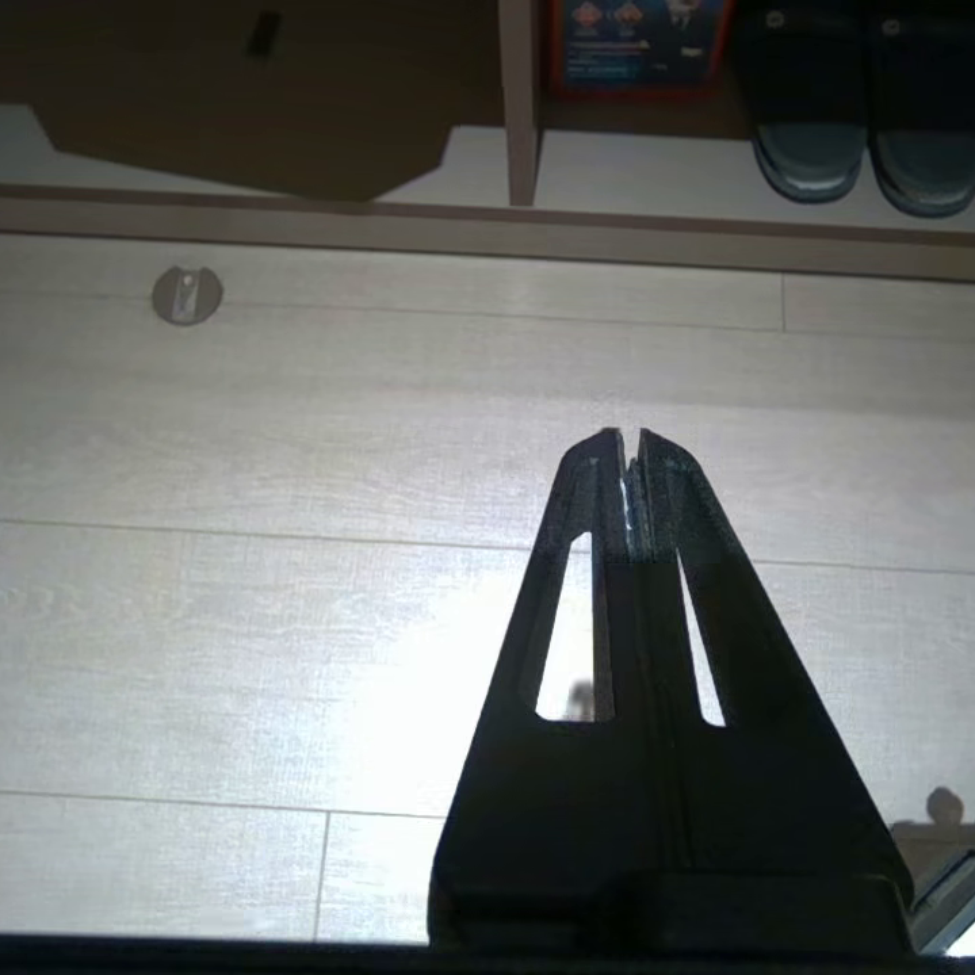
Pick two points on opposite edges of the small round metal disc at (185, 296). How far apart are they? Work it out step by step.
True size ≈ 5.8 cm
Edges: (153, 296), (222, 296)
Size in the image = 222 - 153 = 69 px
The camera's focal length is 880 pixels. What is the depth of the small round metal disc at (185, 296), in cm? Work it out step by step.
Distance from the camera = focal length · true size / size in the image = 880 · 5.8 / 69 = 74.0 cm
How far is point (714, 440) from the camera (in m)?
0.708
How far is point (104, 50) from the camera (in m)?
0.714
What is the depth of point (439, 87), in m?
0.708
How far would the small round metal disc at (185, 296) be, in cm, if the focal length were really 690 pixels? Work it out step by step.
Distance from the camera = focal length · true size / size in the image = 690 · 5.8 / 69 = 58.0 cm
